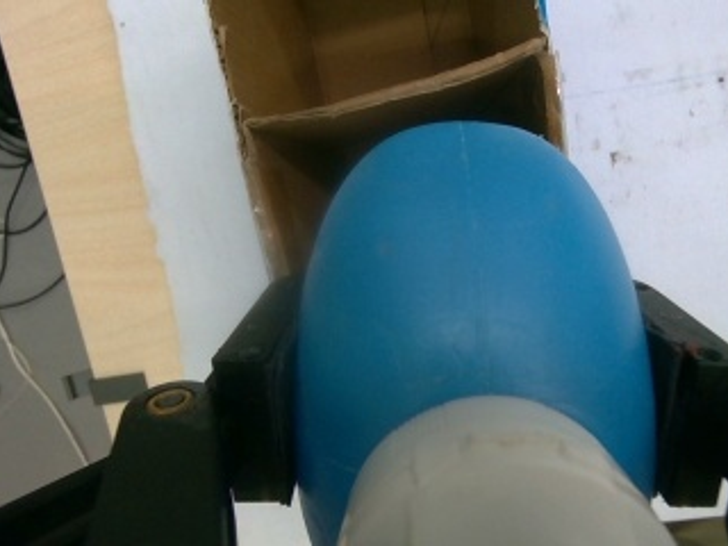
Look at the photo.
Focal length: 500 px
the spot at pixel (x=217, y=221) distance from lens	13.6 inches.
distance camera to the spot at pixel (x=285, y=235)	6.9 inches.
the spot at pixel (x=444, y=51) distance from lens	11.8 inches.
the spot at pixel (x=76, y=233) z distance from camera	14.8 inches.
range to the spot at pixel (x=688, y=39)	11.1 inches.
the spot at pixel (x=597, y=362) depth (from camera)	2.7 inches.
viewer distance to the spot at pixel (x=278, y=440)	3.0 inches.
